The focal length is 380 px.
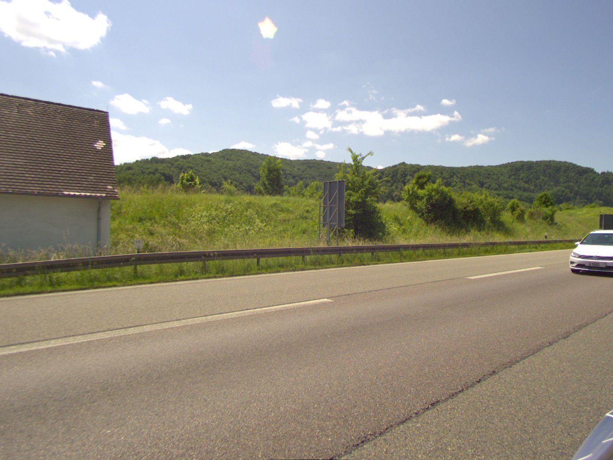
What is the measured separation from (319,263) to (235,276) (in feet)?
12.8

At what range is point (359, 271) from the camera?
13040mm

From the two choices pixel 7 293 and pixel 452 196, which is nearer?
pixel 7 293

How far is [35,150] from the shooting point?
608 inches

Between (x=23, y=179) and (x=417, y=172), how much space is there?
3939 cm

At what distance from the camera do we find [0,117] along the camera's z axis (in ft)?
51.7

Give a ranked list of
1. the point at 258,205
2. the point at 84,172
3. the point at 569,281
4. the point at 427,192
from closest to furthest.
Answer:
the point at 569,281 < the point at 84,172 < the point at 258,205 < the point at 427,192

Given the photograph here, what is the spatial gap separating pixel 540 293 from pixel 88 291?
34.7ft

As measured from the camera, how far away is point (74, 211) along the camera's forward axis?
15.3m

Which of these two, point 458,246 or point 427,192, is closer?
point 458,246

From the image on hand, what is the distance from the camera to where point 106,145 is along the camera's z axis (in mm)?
17342

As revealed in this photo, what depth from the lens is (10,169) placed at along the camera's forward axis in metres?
14.4

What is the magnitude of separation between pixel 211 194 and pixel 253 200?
343 cm

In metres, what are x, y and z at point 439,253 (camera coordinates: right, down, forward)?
(6.84, 1.16, 19.48)

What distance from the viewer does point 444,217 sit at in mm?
31222

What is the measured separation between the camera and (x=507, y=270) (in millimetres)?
13450

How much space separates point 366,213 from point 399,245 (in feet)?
19.5

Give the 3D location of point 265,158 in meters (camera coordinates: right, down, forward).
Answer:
(-3.78, -6.38, 35.09)

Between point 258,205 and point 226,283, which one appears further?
point 258,205

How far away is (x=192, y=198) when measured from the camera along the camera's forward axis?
2799 centimetres

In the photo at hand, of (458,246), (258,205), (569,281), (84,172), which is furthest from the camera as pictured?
(258,205)

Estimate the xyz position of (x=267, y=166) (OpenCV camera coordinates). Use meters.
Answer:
(-3.61, -5.66, 35.27)

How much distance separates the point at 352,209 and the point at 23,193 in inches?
626
